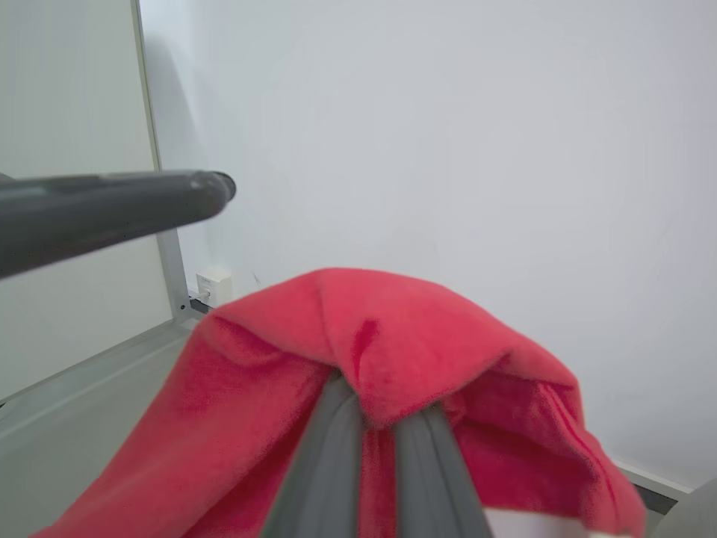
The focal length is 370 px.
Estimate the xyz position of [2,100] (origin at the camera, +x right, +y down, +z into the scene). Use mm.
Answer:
(-565, -268, 605)

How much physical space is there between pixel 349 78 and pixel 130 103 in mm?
458

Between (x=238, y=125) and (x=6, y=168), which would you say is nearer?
(x=6, y=168)

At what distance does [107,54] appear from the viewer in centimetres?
72.3

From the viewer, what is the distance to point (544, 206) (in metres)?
0.530

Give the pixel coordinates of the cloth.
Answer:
(371, 335)

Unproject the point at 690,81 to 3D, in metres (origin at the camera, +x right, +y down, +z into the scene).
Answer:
(0.390, -0.223, 0.401)

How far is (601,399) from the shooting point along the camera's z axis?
21.97 inches

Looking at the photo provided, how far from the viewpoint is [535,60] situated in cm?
48.8

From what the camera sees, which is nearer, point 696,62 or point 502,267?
point 696,62

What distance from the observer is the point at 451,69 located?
55.3cm

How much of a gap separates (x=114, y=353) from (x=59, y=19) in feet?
2.115

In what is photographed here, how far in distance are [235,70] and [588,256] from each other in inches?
29.84

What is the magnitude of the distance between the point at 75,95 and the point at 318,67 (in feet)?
1.444

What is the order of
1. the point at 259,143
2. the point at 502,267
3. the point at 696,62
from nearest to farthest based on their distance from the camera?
1. the point at 696,62
2. the point at 502,267
3. the point at 259,143

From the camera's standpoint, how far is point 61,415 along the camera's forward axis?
74.3cm

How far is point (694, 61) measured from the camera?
0.394 meters

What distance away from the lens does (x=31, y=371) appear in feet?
2.297
